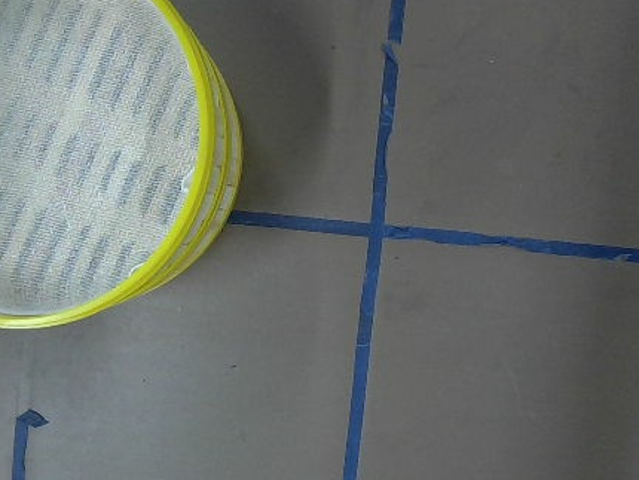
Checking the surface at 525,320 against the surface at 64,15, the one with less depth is the surface at 64,15.
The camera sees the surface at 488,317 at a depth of 48.7 centimeters.
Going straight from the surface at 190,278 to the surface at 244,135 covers 10.8 centimeters.
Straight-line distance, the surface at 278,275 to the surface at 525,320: 17.7 centimeters.
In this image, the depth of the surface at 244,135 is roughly 48.8 centimeters.
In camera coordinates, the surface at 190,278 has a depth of 49.2 centimeters.
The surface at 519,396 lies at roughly 48.8 centimeters from the camera.
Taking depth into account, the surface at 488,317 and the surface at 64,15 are 33.4 centimeters apart.
